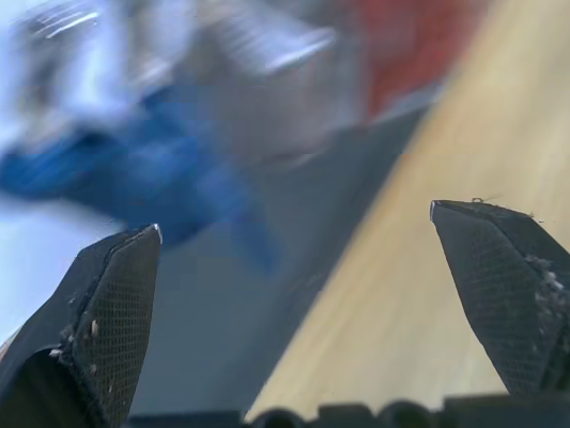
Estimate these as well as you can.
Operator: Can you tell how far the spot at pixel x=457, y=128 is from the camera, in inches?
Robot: 13.9 inches
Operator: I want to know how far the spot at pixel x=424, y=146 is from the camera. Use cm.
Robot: 35.1 centimetres
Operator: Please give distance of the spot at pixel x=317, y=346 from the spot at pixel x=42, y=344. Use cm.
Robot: 23.4 centimetres
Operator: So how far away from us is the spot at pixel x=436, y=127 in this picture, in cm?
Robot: 35.8 centimetres
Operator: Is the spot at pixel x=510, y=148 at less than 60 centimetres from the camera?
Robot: yes
